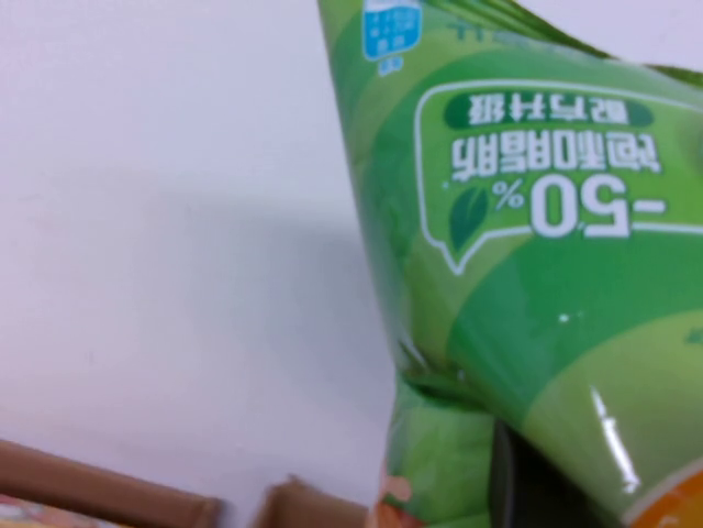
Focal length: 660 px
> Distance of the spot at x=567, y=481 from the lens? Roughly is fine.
0.09 m.
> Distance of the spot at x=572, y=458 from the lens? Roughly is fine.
0.09 m.
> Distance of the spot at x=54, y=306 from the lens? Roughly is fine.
0.31 m.
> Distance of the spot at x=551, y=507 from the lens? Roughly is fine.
0.08 m.
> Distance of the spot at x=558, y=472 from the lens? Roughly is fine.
0.09 m.
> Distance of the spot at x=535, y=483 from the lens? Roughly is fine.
0.09 m.
